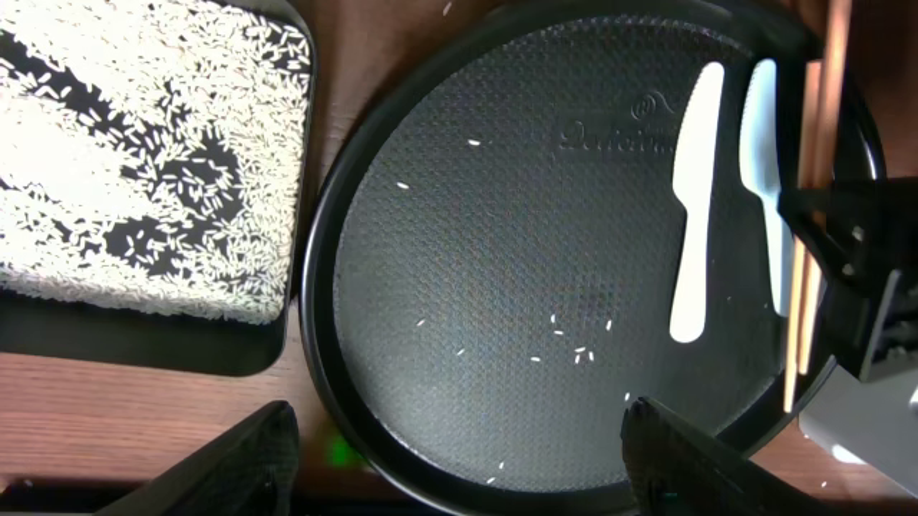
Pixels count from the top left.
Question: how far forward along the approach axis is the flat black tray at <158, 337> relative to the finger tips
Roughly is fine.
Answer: 14 cm

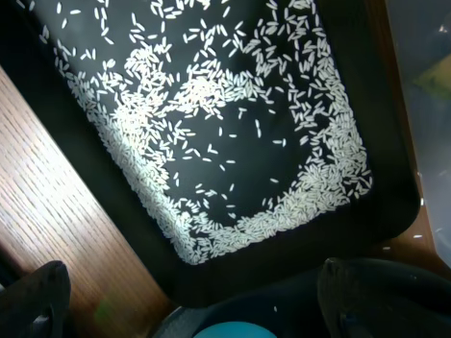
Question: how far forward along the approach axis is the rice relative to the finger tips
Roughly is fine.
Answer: 14 cm

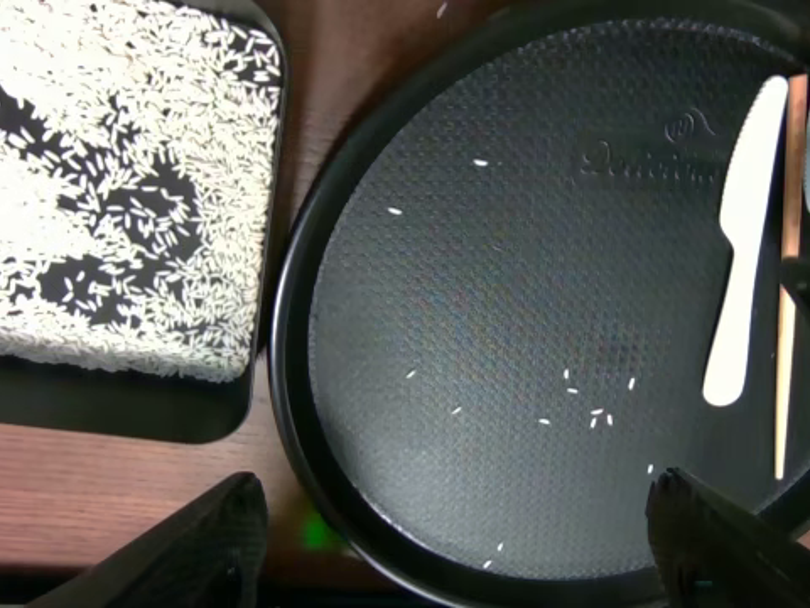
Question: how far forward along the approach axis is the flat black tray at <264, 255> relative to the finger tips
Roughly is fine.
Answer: 17 cm

